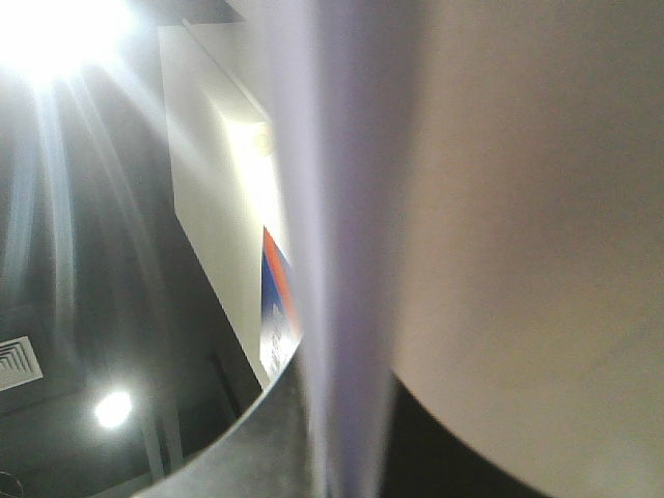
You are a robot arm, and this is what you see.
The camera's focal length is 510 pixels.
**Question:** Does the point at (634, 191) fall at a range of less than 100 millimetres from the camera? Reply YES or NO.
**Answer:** NO

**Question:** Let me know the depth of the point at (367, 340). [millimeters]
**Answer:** 315 millimetres

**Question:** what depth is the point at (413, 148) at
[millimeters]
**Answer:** 273 millimetres

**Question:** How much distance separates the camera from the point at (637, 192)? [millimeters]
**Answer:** 201 millimetres

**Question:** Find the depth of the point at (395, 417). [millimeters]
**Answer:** 79 millimetres

